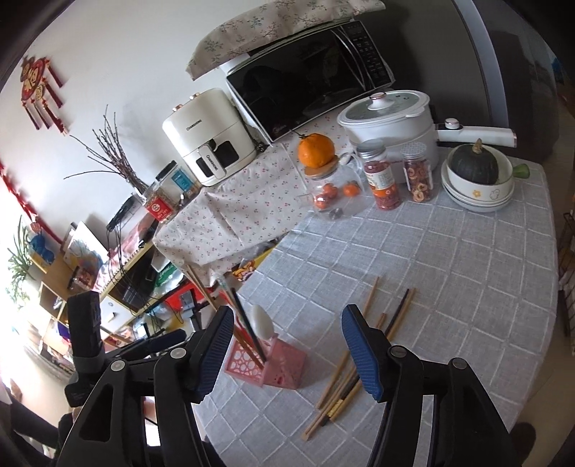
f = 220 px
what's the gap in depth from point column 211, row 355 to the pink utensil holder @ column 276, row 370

~19.1 cm

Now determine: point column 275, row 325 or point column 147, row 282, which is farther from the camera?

Point column 147, row 282

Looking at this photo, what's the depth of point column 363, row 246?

~41.9 cm

